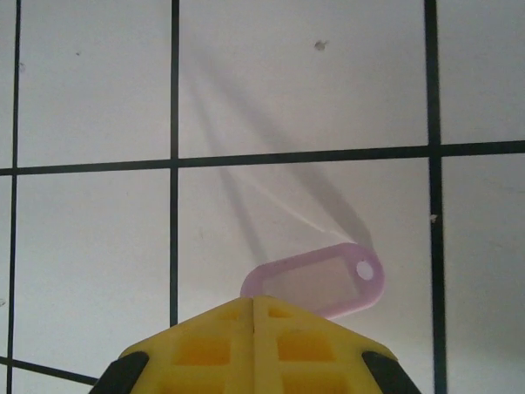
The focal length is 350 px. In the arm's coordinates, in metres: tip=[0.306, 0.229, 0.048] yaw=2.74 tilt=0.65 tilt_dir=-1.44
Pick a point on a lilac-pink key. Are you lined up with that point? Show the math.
Lilac-pink key: at (316, 282)
Where the gripper would land if lowered straight down: (290, 288)
Offset right in the image ~ 0.011 m
Offset up in the image ~ 0.003 m
Image right, in the arm's axes = (cos(yaw), sin(yaw)) = (cos(2.74), sin(2.74)) = (-0.920, 0.391)
Image up, in the arm's axes = (-sin(yaw), cos(yaw)) = (-0.391, -0.920)
Move = offset right * image right + offset up * image up = 0.011 * (-0.920, 0.391) + 0.003 * (-0.391, -0.920) = (-0.011, 0.002) m
Target = tip + move = (0.306, 0.229) + (-0.011, 0.002) = (0.295, 0.231) m
Distance to move = sqrt((-0.011)**2 + 0.002**2) = 0.011 m
Lined up (within 0.02 m)? 0.011 < 0.02, so yes
